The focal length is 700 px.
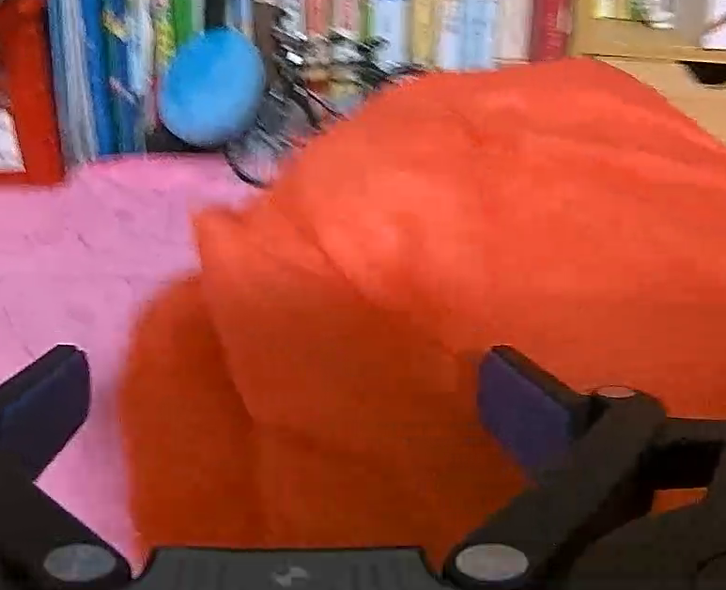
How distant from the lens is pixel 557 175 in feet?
0.648

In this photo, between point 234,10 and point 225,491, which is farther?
point 234,10

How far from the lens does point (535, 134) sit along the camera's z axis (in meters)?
0.208

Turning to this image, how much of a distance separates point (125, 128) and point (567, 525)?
0.450 m

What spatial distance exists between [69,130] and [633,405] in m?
0.440

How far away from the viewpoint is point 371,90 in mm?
487

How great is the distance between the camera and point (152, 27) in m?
0.418

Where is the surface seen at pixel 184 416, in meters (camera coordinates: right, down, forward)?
(-0.055, 0.039, 0.213)

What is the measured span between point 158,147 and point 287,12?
12.9 cm

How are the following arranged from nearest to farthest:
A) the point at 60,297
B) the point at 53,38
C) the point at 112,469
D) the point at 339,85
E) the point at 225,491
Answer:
the point at 225,491
the point at 112,469
the point at 60,297
the point at 53,38
the point at 339,85

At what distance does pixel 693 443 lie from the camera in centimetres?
8.8

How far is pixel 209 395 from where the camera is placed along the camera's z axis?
0.215 m

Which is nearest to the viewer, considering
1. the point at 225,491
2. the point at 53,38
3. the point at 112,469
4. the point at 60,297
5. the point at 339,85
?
the point at 225,491

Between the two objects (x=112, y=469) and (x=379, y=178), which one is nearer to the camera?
(x=379, y=178)

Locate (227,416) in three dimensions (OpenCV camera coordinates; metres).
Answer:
(-0.040, 0.037, 0.209)

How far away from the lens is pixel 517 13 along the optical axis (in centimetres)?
46.9

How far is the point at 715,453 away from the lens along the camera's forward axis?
3.42 inches

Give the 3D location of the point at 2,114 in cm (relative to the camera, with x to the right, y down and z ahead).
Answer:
(-24.1, -11.6, 41.6)

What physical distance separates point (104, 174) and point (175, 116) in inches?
3.19

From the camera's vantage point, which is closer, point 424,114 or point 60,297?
point 424,114

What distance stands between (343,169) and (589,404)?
0.115m

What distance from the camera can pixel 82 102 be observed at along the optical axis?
0.436 meters
